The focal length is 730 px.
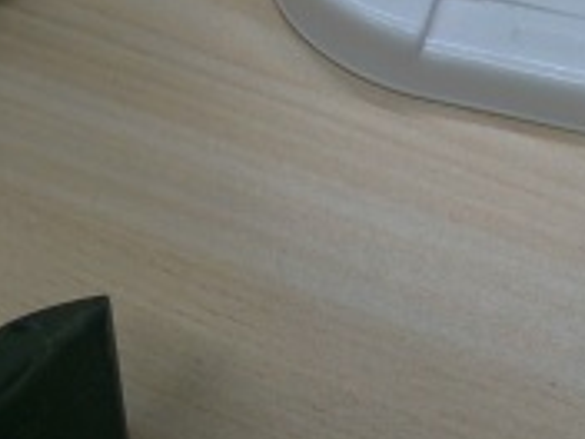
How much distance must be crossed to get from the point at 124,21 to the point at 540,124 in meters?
0.079

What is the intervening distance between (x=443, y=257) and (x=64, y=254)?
0.058m

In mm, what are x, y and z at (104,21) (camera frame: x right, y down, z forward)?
(-34, -36, 144)

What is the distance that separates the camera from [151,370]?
10.6cm

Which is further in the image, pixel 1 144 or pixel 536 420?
pixel 1 144

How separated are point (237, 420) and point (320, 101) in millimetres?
57

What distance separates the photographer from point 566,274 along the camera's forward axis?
0.341 feet

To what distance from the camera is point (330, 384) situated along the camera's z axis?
10.1 cm

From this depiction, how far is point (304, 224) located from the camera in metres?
0.115

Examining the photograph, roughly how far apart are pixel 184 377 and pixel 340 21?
64mm

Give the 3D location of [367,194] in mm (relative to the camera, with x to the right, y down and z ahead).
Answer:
(12, -4, 116)

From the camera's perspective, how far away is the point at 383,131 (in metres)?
0.122

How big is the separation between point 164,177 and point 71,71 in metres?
0.030

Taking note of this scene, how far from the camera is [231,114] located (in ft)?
0.421

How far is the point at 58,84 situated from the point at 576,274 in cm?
9.5

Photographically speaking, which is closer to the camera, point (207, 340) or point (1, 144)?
point (207, 340)

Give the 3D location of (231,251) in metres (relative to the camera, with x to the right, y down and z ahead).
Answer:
(-0.009, 0.005, 0.114)

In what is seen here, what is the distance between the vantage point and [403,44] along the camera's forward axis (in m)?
0.119

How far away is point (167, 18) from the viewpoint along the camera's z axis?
0.142 metres

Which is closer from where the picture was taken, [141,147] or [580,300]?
[580,300]

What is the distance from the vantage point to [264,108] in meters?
0.128
